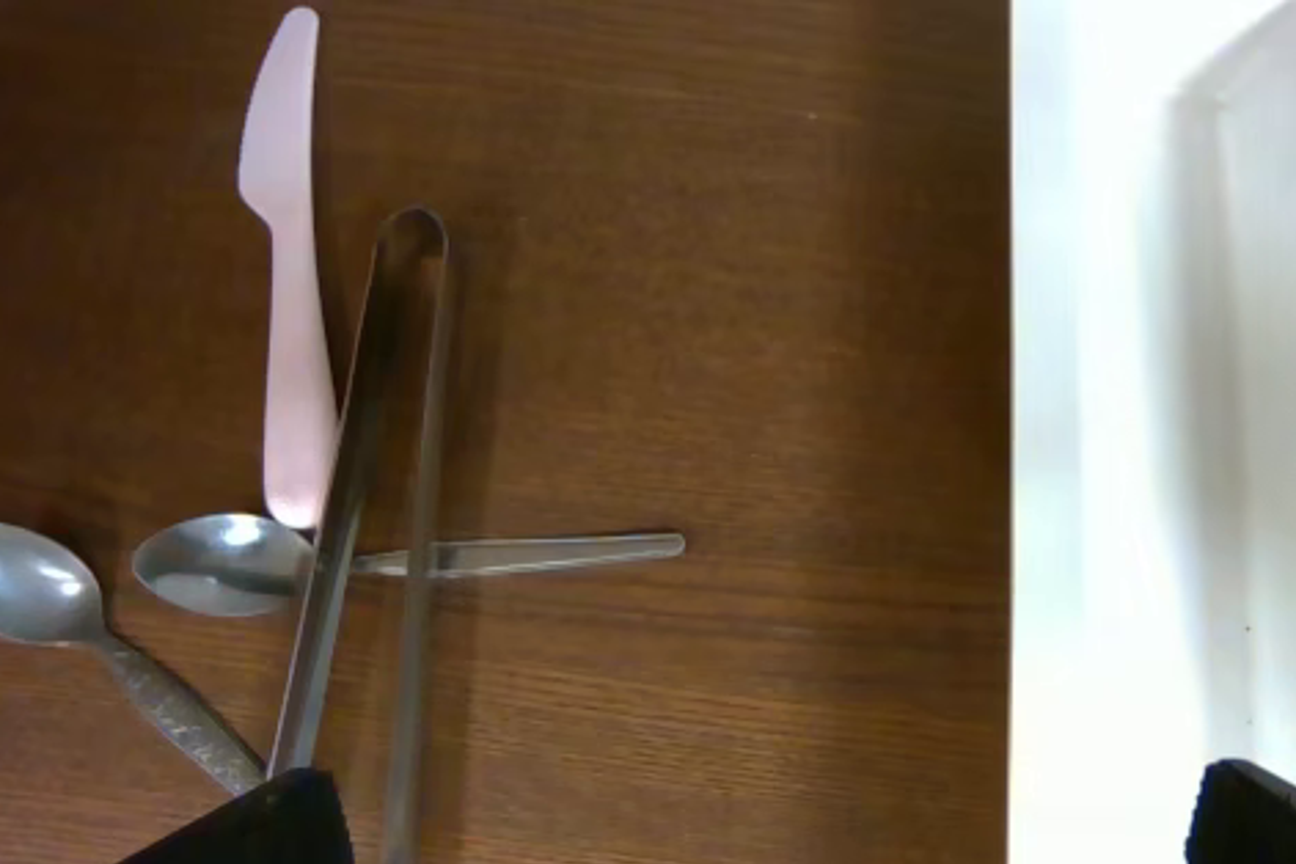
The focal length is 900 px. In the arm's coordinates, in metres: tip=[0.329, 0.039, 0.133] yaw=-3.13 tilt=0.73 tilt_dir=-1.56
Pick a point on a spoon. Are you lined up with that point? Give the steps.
Spoon: pixel (6, 576)
Spot straight below the gripper: (774, 774)
Gap right in the image ~ -0.194 m
Gap up in the image ~ 0.047 m
Image right, in the arm's axes = (cos(yaw), sin(yaw)) = (cos(-3.13), sin(-3.13)) = (-1.000, -0.012)
Image up, in the arm's axes = (-sin(yaw), cos(yaw)) = (0.012, -1.000)
Move = gap right * image right + gap up * image up = -0.194 * (-1.000, -0.012) + 0.047 * (0.012, -1.000) = (0.195, -0.045) m
Target = tip + move = (0.329, 0.039) + (0.195, -0.045) = (0.524, -0.006) m
Distance to move = sqrt(0.195**2 + (-0.045)**2) = 0.200 m
Lined up (within 0.02 m)? 0.200 >= 0.02, so no
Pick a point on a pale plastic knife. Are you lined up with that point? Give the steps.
Pale plastic knife: pixel (273, 138)
Spot straight below the gripper: (774, 774)
Gap right in the image ~ -0.157 m
Gap up in the image ~ 0.189 m
Image right, in the arm's axes = (cos(yaw), sin(yaw)) = (cos(-3.13), sin(-3.13)) = (-1.000, -0.012)
Image up, in the arm's axes = (-sin(yaw), cos(yaw)) = (0.012, -1.000)
Move = gap right * image right + gap up * image up = -0.157 * (-1.000, -0.012) + 0.189 * (0.012, -1.000) = (0.159, -0.187) m
Target = tip + move = (0.329, 0.039) + (0.159, -0.187) = (0.488, -0.148) m
Distance to move = sqrt(0.159**2 + (-0.187)**2) = 0.245 m
Lined up (within 0.02 m)? 0.245 >= 0.02, so no
